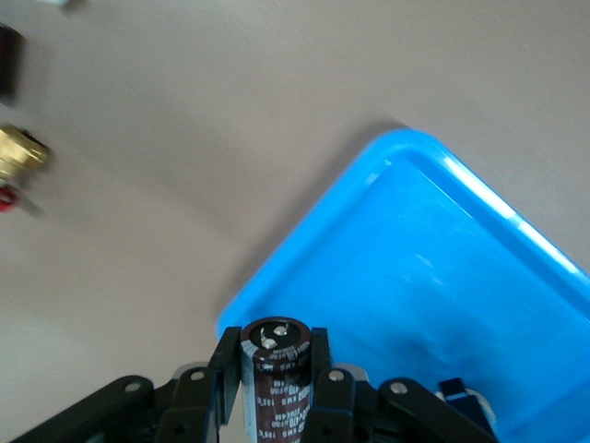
So how far away from us is the dark brown electrolytic capacitor in this picture? 137 mm
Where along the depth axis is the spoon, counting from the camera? I can't tell, because I don't see any spoon.
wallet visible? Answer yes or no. no
